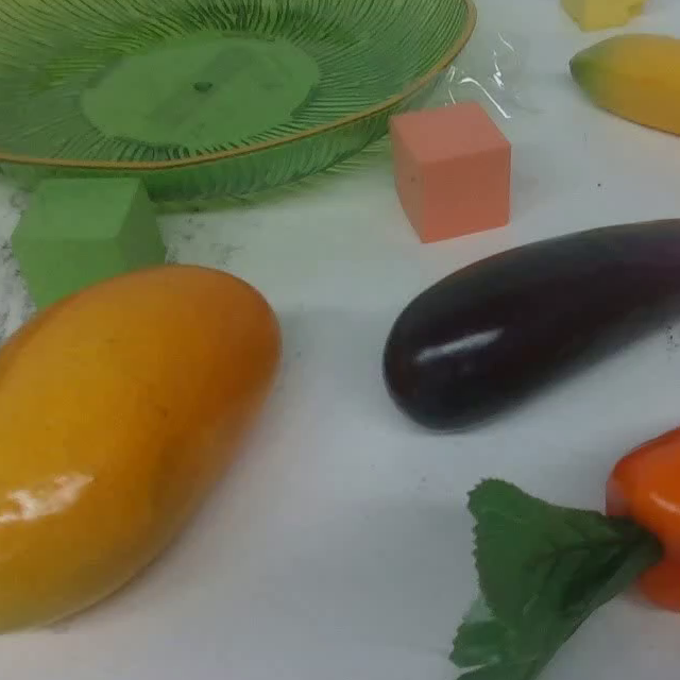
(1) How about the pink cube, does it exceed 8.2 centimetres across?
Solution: no
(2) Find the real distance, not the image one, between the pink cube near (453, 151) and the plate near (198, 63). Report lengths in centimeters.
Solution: Around 18.8 centimetres, point to point.
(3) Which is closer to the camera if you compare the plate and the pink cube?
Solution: The pink cube is the nearer one.
